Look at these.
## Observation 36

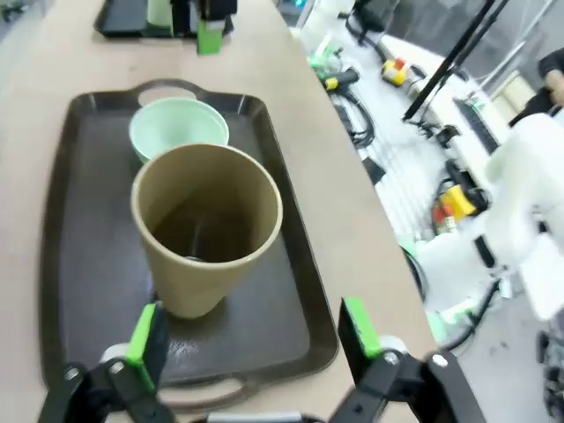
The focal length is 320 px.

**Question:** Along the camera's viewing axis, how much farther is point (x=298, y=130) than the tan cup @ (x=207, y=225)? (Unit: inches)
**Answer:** Compared with the tan cup @ (x=207, y=225), point (x=298, y=130) is farther from the lens by 8.2 inches.

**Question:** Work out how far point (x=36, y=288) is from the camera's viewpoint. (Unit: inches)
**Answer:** Along the camera's viewing axis, point (x=36, y=288) is 10.1 inches out.

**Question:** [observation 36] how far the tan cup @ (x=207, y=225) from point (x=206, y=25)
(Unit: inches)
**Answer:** Point (x=206, y=25) lies at a distance from the tan cup @ (x=207, y=225) of about 7.3 inches.

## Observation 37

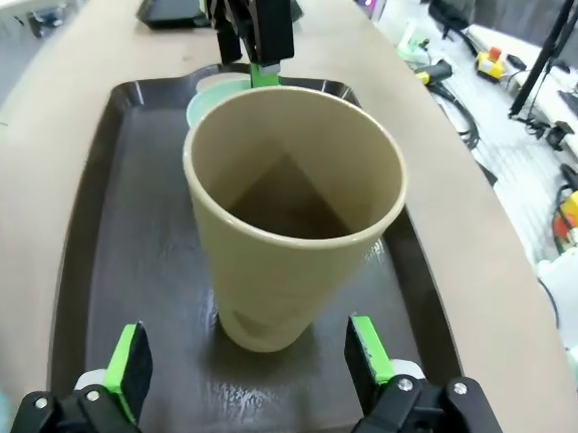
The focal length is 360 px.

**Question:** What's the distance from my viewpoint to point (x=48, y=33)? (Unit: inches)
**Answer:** The depth at point (x=48, y=33) is 88.0 inches.

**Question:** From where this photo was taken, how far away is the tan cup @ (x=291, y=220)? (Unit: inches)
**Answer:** Along the camera's viewing axis, the tan cup @ (x=291, y=220) is 8.7 inches out.

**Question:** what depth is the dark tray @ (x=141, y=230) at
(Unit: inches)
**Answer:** As far as I can tell, the dark tray @ (x=141, y=230) is 11.5 inches from the camera.

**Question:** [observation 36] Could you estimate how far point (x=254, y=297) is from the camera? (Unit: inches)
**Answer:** Point (x=254, y=297) has a depth from the camera of 12.9 inches.

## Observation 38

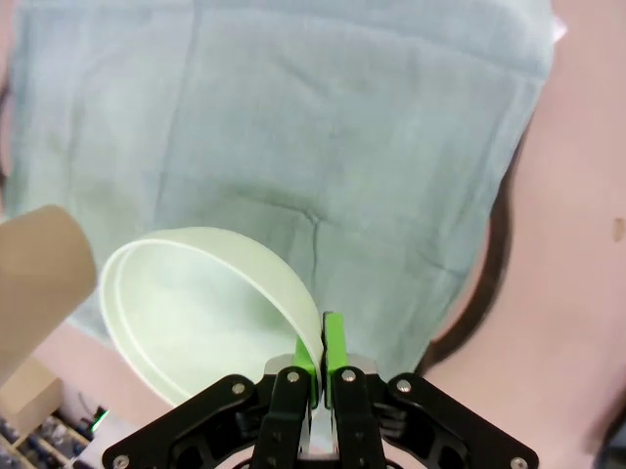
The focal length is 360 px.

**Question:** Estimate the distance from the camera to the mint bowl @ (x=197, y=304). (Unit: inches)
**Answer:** The mint bowl @ (x=197, y=304) sits 6.3 inches from the camera.

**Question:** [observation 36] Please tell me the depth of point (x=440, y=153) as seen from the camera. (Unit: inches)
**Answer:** The image puts point (x=440, y=153) at a depth of 34.8 inches.

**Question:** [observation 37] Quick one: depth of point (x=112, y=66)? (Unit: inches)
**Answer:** Point (x=112, y=66) is at a depth of 17.5 inches.

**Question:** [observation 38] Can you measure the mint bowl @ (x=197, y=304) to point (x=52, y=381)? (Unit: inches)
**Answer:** The real-world distance between the mint bowl @ (x=197, y=304) and point (x=52, y=381) is approximately 102.7 inches.

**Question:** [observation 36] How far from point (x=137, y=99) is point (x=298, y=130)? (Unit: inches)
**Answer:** A string stretched from point (x=298, y=130) to point (x=137, y=99) would measure 9.9 inches.

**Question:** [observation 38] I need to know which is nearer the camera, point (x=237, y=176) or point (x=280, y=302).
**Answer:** Of point (x=237, y=176) and point (x=280, y=302), the shallower in depth is point (x=280, y=302).

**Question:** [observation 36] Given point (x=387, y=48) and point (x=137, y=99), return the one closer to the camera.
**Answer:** For point (x=387, y=48) versus point (x=137, y=99), closer to the camera is point (x=137, y=99).

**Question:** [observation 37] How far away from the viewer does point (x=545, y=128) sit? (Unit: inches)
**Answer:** The image puts point (x=545, y=128) at a depth of 29.5 inches.

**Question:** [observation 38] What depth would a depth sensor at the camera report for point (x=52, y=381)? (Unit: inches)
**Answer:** From the lens, point (x=52, y=381) is about 71.9 inches away.

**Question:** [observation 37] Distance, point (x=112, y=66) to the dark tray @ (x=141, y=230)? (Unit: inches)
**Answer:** The 3D distance between point (x=112, y=66) and the dark tray @ (x=141, y=230) comes to 11.8 inches.

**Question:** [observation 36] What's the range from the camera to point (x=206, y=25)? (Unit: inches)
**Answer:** The depth at point (x=206, y=25) is 10.0 inches.

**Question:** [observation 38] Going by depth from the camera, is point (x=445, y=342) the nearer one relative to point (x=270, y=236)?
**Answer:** yes

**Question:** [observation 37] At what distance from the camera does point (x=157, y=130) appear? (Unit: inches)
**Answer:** In camera coordinates, point (x=157, y=130) has a depth of 14.5 inches.

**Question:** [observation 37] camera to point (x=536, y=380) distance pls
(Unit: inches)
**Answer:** The camera is separated from point (x=536, y=380) by 10.2 inches.

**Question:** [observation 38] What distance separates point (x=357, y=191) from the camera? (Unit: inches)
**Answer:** The camera's distance to point (x=357, y=191) comes out to 7.6 inches.

